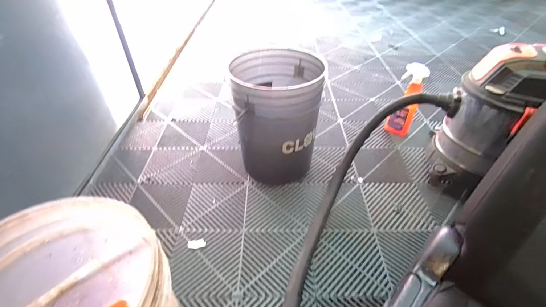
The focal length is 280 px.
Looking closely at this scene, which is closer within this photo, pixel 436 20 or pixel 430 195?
pixel 430 195

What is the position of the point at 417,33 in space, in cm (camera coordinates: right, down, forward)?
(105.7, -87.8, 211.2)

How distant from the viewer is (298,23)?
8.366 feet

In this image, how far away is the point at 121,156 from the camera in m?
1.101

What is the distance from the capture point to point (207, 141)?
1.190 meters

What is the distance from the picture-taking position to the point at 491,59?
0.823 metres

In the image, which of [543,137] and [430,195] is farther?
[430,195]

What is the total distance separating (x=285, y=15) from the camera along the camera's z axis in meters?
2.684

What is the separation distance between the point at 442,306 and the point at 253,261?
1.544 feet

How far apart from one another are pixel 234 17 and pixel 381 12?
1.293 metres

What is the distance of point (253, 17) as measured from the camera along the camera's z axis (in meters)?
2.620

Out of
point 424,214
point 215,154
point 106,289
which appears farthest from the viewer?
point 215,154

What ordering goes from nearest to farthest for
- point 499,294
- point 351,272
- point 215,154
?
point 499,294
point 351,272
point 215,154

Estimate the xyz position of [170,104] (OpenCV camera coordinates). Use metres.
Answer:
(-0.498, -0.236, 1.393)

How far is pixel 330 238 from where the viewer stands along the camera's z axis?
0.830m

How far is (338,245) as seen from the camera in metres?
0.817

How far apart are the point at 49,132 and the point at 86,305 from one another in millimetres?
1235

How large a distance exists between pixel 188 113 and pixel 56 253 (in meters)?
0.896

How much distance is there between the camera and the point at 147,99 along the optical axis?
146.4cm

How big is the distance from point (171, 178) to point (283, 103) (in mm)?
526

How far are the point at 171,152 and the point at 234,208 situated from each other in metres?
0.394

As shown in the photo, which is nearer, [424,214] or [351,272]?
[351,272]

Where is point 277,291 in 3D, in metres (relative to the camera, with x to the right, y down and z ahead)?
(0.010, 0.353, 0.717)
